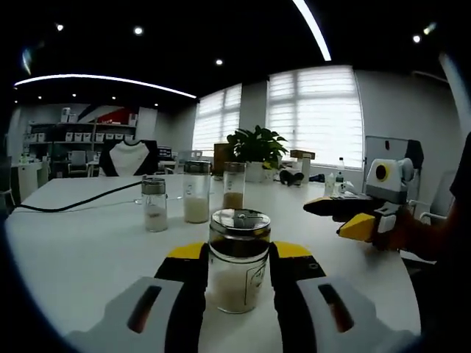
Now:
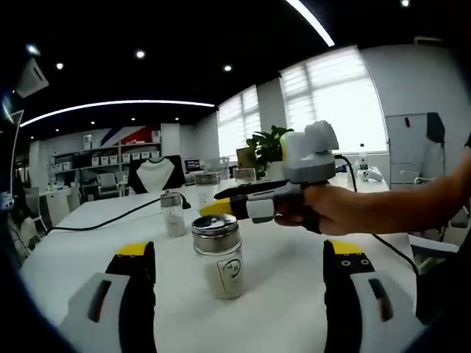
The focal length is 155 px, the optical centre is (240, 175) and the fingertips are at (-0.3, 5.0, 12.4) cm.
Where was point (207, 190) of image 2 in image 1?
[194, 181]
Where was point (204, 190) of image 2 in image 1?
[190, 180]
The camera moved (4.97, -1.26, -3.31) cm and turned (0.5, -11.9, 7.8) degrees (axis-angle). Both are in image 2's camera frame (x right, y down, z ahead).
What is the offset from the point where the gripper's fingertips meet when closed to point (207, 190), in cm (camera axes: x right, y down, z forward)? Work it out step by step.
Match in image 1: (194, 181)
Lens distortion: small
Corrected for the turn = (194, 181) rotated by (-0.5, 11.9, -7.8) degrees = (229, 186)
Shift in x = 229 - 207 = 22 px
Pixels from centre = 229 - 240 = -11 px
Depth = (focal length * move right - pixels from centre * move ahead) / shift = (155 * 4.97 - (-11) * (-3.31)) / 22 = (770.35 - 36.41) / 22 = 733.94 / 22 = 33.4 cm
Right of the camera ≈ -7.1 cm
Down from the camera ≈ 3.4 cm
Offset = (right, down, depth) - fingertips = (-7.1, 3.4, 33.4) - (-0.3, 5.0, 12.4) = (-6.8, -1.6, 21.0) cm
Would closing now pinch that exact spot? no
